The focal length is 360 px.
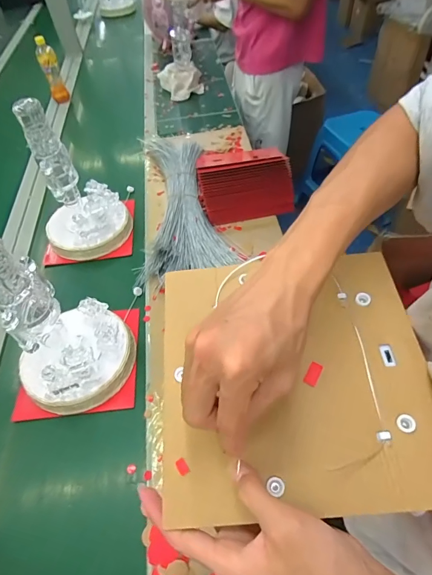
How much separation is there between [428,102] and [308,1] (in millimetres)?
988

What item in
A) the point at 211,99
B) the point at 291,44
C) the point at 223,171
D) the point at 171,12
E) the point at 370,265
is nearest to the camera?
the point at 370,265

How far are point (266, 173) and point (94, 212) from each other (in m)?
0.42

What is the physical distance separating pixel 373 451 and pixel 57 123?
5.400 ft

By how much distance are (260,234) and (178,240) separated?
0.684ft

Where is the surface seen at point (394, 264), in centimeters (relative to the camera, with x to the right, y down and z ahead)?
(60.9, -7.9, 122.0)

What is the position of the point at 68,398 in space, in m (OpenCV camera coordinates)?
(-0.255, 0.193, 0.619)

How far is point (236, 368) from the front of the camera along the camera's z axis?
8.09 inches

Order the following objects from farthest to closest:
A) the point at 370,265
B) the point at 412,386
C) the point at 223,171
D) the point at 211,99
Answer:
the point at 211,99 > the point at 223,171 > the point at 370,265 > the point at 412,386

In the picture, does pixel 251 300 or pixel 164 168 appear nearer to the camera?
pixel 251 300

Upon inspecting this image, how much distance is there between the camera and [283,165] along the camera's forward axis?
86.3cm

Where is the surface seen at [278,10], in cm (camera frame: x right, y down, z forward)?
(18.4, -82.3, 106.1)

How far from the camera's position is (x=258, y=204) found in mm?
904

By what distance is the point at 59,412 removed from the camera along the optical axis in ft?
2.08

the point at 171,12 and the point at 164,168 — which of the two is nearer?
the point at 164,168

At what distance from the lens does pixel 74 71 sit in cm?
179.2

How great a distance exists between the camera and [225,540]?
240mm

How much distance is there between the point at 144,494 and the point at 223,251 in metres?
0.61

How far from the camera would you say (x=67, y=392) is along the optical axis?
2.010ft

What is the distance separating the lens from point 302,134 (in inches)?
72.08

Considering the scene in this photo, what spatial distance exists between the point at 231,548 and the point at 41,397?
0.49 m

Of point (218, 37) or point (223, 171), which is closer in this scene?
point (223, 171)

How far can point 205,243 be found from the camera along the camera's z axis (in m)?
0.84
